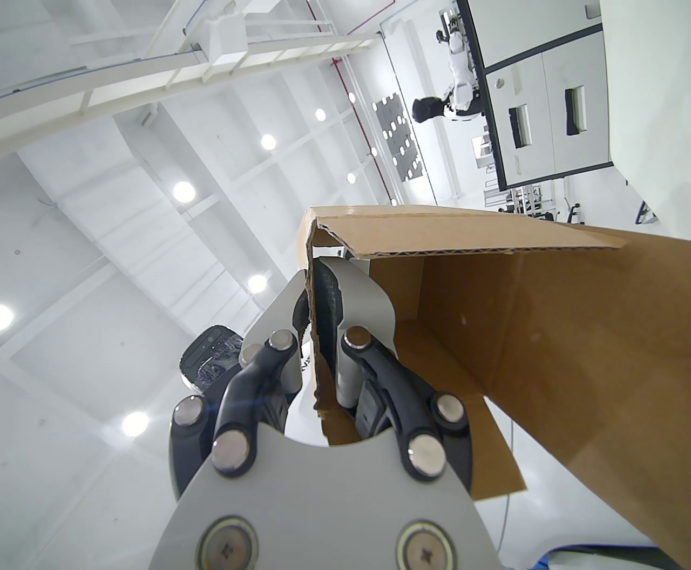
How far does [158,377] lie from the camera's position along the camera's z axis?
350.7 centimetres

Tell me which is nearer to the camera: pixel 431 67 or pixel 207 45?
pixel 207 45

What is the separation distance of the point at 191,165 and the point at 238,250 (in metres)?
1.483

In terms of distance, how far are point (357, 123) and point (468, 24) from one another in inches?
309.97

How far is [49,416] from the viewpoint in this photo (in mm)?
2767

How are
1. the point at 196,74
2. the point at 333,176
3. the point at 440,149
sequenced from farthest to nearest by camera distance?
1. the point at 440,149
2. the point at 333,176
3. the point at 196,74

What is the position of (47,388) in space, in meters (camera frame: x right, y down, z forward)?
(-3.304, 1.283, 2.778)

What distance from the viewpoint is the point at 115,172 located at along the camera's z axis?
3.226 meters

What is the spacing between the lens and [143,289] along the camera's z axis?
3.281 meters

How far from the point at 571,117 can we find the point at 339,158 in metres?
6.389

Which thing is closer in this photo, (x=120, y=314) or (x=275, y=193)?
(x=120, y=314)

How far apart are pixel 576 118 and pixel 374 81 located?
8.403 metres

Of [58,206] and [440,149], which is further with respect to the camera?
[440,149]

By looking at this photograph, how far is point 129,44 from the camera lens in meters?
3.200

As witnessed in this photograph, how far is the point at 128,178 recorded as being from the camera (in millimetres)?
3315

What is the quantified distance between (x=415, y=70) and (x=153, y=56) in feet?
20.257

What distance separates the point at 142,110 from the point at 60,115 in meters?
1.297

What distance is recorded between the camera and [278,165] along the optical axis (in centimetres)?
493.9

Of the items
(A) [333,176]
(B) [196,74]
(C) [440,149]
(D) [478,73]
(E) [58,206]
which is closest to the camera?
(D) [478,73]

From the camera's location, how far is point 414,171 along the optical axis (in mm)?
7986

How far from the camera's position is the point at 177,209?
12.514 feet

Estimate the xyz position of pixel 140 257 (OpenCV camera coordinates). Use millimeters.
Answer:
(-2493, -266, 3289)

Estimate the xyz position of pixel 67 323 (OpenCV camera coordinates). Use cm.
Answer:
(-318.9, 54.5, 295.9)
